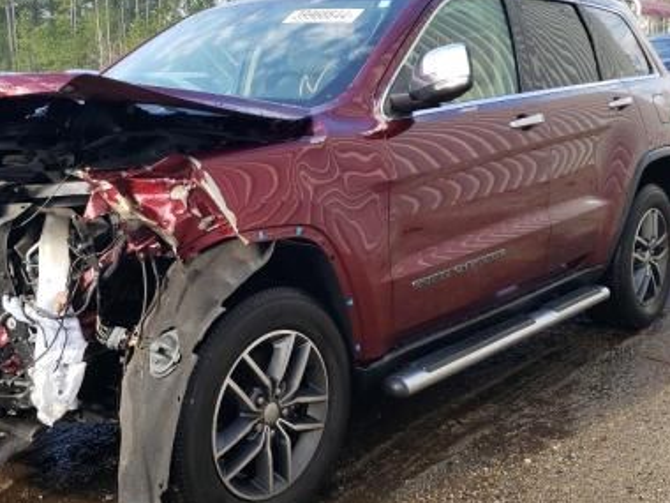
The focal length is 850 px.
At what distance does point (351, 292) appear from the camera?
3059 mm

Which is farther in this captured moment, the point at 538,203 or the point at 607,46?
the point at 607,46

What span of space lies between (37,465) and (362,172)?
71.7 inches

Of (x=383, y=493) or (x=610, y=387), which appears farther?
(x=610, y=387)

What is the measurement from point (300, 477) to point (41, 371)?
0.98 metres

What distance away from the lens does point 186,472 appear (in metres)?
2.55

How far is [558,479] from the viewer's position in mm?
3354

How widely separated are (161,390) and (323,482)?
3.16 ft

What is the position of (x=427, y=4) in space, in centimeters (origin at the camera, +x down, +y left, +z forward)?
(-100, -37, 351)

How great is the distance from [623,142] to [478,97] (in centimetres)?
138

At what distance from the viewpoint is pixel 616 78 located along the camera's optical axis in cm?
480

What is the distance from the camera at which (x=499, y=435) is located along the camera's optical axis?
374 cm

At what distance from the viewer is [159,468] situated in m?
2.47

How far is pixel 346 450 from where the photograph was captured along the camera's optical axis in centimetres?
358

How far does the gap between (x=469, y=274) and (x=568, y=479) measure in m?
0.89

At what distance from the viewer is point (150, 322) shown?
8.19ft

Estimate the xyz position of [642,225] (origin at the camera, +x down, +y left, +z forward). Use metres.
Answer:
(-0.15, -1.78, 5.12)

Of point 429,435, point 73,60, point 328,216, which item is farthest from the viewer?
point 73,60

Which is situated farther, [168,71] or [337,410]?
[168,71]

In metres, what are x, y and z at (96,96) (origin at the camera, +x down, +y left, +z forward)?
(-0.43, 0.66, 2.32)

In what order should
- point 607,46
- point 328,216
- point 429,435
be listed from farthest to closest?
point 607,46 → point 429,435 → point 328,216

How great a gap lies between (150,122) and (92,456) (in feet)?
5.25

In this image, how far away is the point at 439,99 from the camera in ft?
10.2
